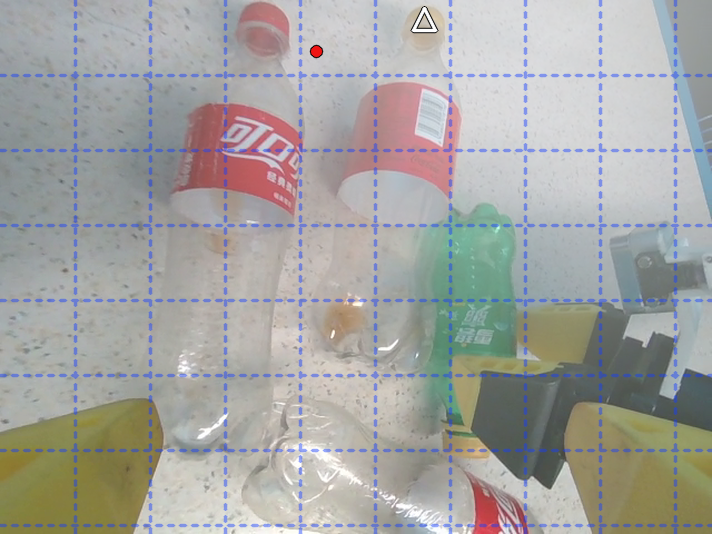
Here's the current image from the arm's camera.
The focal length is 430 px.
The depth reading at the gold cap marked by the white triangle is 30 cm.
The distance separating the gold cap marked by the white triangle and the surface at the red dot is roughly 8 cm.
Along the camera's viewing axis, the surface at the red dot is 31 cm out.
